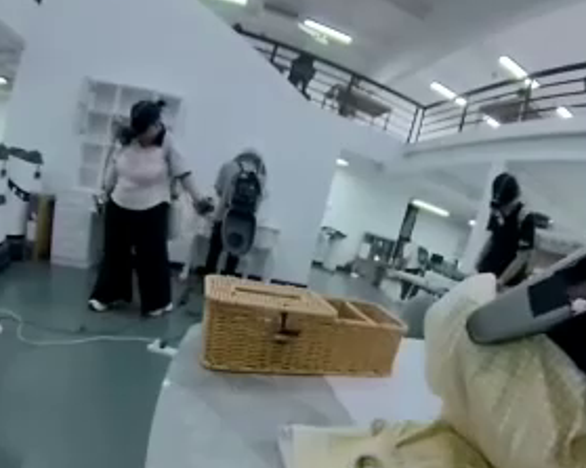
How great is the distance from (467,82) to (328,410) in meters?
8.642

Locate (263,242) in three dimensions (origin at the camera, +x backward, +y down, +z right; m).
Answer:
(-3.584, 0.088, -0.327)

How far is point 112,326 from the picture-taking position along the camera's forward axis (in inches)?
80.13

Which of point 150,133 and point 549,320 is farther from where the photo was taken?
point 150,133

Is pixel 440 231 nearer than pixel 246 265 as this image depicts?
No

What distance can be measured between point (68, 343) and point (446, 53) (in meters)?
7.345

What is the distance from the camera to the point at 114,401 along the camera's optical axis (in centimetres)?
133.2

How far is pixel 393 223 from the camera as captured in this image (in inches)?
273.15

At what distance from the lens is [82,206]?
297.7 centimetres

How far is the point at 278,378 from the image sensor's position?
393mm

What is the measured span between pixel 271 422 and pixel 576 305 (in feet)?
0.979

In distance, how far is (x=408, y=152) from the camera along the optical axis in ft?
18.799

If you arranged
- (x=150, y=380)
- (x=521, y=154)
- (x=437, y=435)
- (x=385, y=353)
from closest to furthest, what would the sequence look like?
(x=437, y=435) < (x=385, y=353) < (x=150, y=380) < (x=521, y=154)

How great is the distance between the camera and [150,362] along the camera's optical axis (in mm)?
1736

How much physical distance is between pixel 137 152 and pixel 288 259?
93.70 inches

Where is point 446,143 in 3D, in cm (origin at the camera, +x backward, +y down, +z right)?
(-467.2, -149.6, 231.4)

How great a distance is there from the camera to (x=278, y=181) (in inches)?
155.94

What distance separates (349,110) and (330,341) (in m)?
6.073

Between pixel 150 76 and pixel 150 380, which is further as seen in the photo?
pixel 150 76

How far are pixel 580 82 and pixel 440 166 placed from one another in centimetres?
234.9

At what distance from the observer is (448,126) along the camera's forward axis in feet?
16.742

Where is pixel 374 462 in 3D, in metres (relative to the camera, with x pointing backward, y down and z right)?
(-0.211, 0.188, 0.064)

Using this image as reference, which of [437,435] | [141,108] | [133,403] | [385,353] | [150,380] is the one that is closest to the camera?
[437,435]
